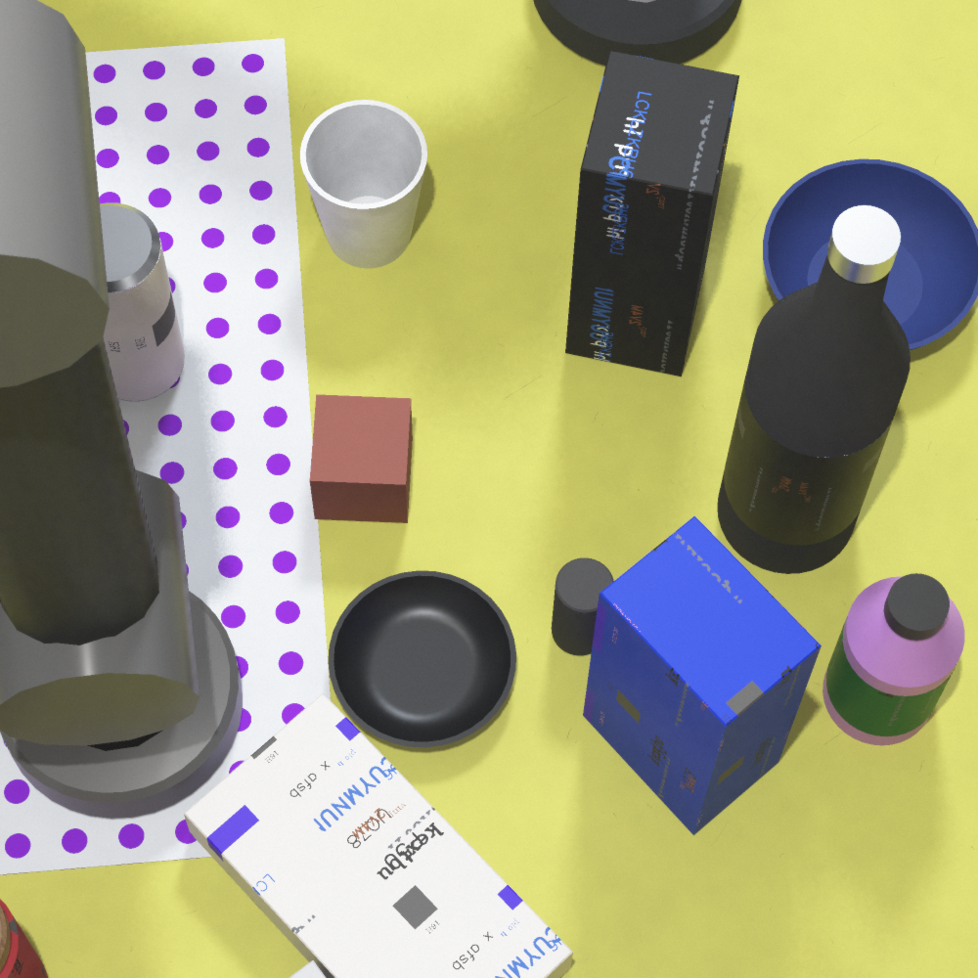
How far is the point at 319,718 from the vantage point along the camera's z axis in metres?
1.302

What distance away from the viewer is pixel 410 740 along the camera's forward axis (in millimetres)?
1318

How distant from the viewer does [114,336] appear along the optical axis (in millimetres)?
1340

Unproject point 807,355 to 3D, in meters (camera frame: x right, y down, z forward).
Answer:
(0.149, -0.062, 1.186)

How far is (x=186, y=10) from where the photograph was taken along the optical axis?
1.523 m

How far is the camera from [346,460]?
1.345 metres

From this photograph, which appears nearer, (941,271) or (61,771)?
(61,771)

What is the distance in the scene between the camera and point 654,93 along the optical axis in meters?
1.268

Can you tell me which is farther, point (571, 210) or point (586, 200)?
point (571, 210)

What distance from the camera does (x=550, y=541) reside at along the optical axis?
1384 mm

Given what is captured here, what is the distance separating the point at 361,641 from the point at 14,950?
10.43 inches

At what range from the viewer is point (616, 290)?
135.2 centimetres

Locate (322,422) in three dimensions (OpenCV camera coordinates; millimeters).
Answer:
(-89, -35, 1354)

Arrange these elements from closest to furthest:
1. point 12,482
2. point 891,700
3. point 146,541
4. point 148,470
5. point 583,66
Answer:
point 12,482
point 146,541
point 891,700
point 148,470
point 583,66

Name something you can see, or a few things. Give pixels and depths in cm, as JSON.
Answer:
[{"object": "cup", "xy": [363, 172], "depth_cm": 144.8}, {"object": "cube", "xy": [361, 459], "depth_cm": 134.6}]

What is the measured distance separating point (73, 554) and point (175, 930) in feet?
0.986

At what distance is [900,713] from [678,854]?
0.445ft

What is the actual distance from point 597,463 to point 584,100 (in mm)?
236
